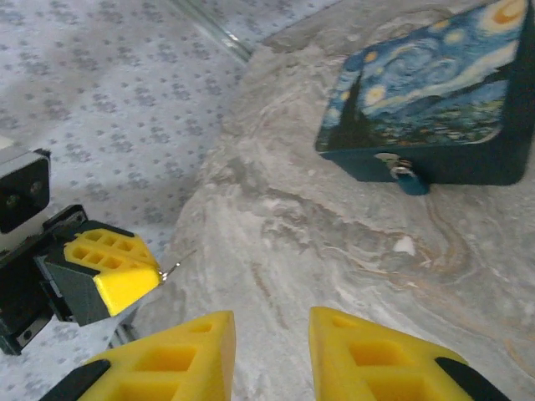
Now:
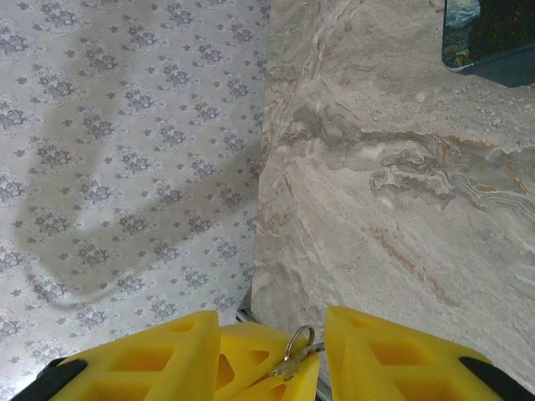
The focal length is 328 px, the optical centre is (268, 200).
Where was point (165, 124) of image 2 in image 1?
[118, 131]
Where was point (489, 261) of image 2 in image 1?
[315, 296]
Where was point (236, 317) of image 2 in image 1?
[115, 331]
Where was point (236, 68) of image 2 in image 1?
[198, 112]
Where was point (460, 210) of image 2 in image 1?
[309, 256]
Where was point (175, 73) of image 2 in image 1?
[144, 95]
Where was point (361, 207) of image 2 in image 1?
[250, 244]
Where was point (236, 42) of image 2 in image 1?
[206, 92]
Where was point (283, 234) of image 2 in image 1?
[185, 257]
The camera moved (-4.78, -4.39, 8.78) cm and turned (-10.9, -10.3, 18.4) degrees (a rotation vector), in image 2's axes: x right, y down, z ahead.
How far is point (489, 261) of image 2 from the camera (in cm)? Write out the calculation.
Same point in image 1: (315, 296)
Lens distortion: small
Without the rotation = (315, 296) rotated by (10.9, 10.3, -18.4) degrees = (393, 206)
Shift in x = 393 - 489 = -96 px
Pixels from centre = 393 - 268 = 125 px
Depth = (focal length · move right - pixels from centre · move ahead) / shift = (328 · (-4.78) - 125 · 8.78) / (-96) = (-1567.84 - 1097.5) / (-96) = -2665.34 / (-96) = 27.8 cm
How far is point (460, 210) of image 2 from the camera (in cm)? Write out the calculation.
Same point in image 1: (309, 256)
Lens distortion: small
Without the rotation = (309, 256) rotated by (10.9, 10.3, -18.4) degrees = (376, 169)
Shift in x = 376 - 460 = -84 px
Pixels from centre = 376 - 268 = 108 px
Depth = (focal length · move right - pixels from centre · move ahead) / shift = (328 · (-4.78) - 108 · 8.78) / (-84) = (-1567.84 - 948.24) / (-84) = -2516.08 / (-84) = 30.0 cm
